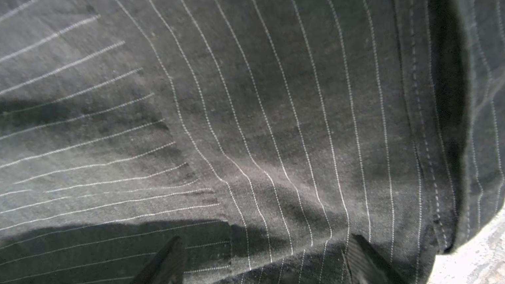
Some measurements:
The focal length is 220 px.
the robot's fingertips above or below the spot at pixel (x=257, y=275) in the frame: above
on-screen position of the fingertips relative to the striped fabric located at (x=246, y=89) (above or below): below
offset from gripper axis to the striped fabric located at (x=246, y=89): 0.5 centimetres left, 5.5 centimetres up
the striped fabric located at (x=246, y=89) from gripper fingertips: 6.3 centimetres
